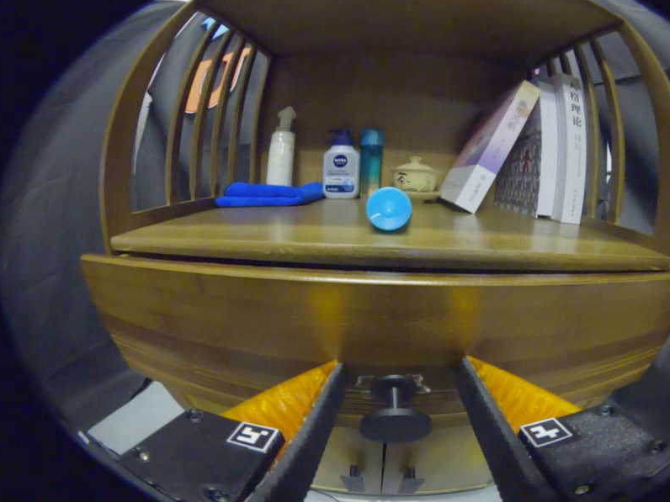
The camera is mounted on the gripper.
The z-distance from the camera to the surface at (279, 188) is thirty-seven centimetres.
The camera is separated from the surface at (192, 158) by thirty-two centimetres.
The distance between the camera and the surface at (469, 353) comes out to thirteen centimetres.
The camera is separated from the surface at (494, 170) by twenty-seven centimetres.
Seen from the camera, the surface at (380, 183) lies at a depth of forty-seven centimetres.
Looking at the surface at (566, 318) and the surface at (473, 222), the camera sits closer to the surface at (566, 318).
